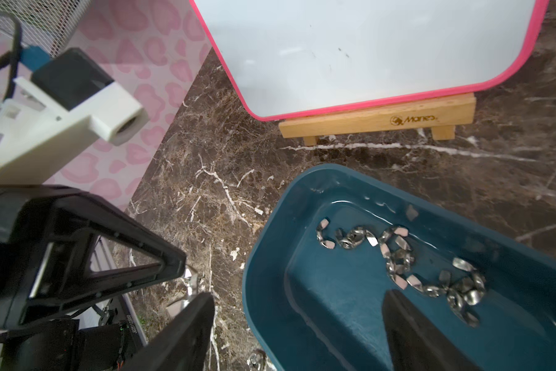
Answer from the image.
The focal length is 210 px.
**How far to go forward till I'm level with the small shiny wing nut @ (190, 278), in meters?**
0.182 meters in the pointing direction.

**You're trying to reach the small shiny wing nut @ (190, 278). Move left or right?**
I'm going with left.

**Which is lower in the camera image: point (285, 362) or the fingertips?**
In the camera image, point (285, 362) appears lower than the fingertips.

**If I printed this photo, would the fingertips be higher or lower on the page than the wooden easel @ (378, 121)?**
The fingertips are lower in the photo.

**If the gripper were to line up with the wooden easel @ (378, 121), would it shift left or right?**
Pretty sure it's right.

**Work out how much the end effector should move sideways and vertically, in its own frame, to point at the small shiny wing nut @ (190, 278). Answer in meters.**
Move 0.175 meters left and 0.195 meters down.

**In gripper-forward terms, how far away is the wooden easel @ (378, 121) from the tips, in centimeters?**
14.5 centimeters ahead.

